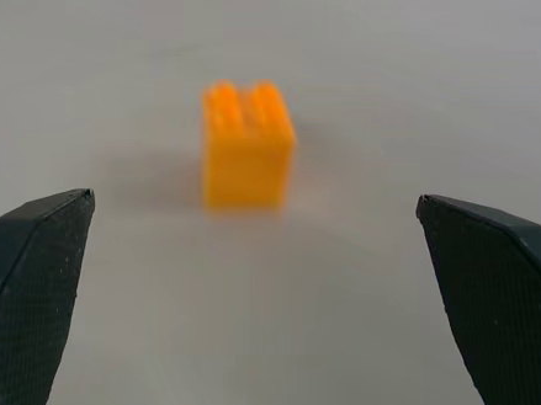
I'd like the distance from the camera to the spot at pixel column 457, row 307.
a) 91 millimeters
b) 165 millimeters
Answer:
a) 91 millimeters
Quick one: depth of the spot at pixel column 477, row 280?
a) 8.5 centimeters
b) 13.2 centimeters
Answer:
a) 8.5 centimeters
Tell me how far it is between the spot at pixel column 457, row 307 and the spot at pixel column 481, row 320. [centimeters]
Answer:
0.8 centimeters
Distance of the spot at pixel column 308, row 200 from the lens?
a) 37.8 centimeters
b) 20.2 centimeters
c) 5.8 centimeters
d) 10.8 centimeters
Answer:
b) 20.2 centimeters
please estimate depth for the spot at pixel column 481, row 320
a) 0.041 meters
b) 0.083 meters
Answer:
b) 0.083 meters
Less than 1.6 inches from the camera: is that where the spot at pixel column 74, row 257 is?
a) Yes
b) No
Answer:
b) No
